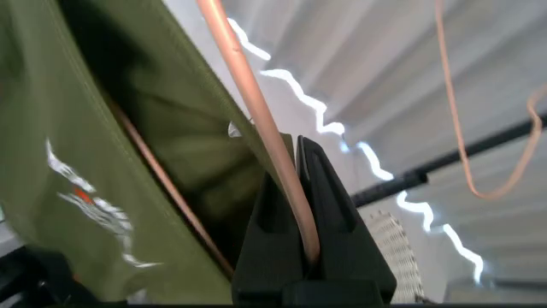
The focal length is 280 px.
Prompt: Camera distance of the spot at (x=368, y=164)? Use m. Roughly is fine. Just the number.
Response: 1.5

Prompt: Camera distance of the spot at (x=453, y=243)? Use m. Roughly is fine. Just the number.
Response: 1.5

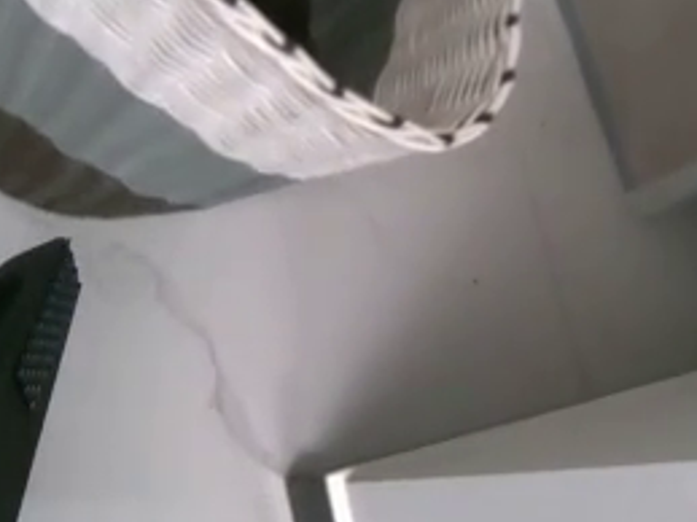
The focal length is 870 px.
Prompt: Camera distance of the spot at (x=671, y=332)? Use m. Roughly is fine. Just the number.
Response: 1.2

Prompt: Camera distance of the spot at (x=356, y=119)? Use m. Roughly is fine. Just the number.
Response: 0.5

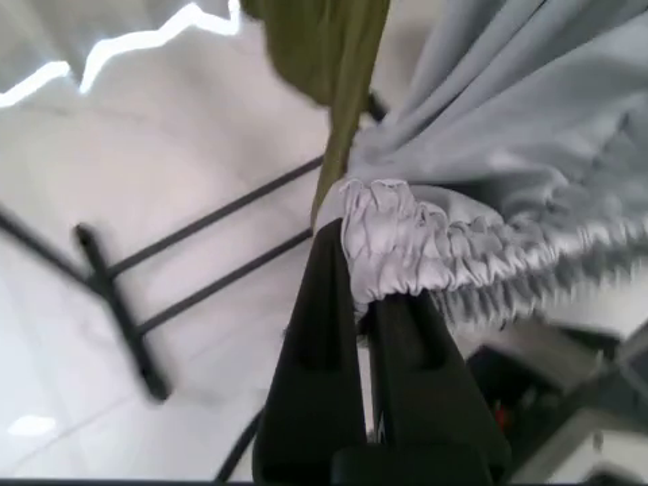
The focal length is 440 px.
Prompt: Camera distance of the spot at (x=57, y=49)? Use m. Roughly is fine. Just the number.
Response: 1.0

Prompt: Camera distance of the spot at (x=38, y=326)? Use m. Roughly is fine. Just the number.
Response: 0.8

